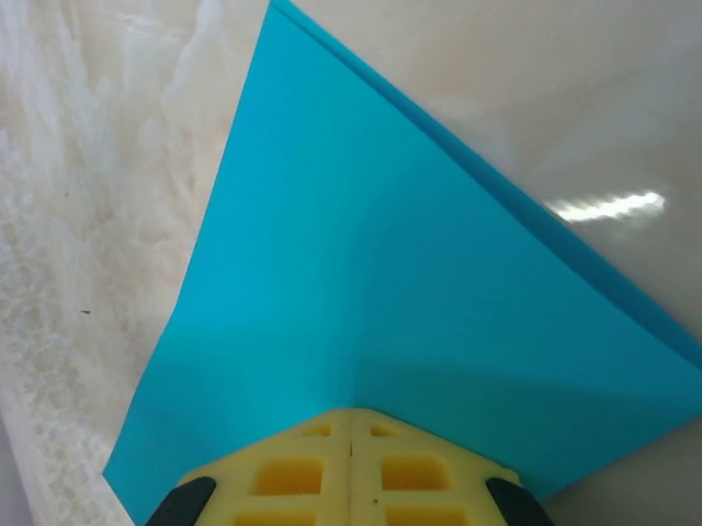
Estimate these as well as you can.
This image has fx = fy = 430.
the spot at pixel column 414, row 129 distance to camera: 68 millimeters
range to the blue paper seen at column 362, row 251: 80 millimeters
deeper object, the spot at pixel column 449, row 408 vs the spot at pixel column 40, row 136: the spot at pixel column 40, row 136
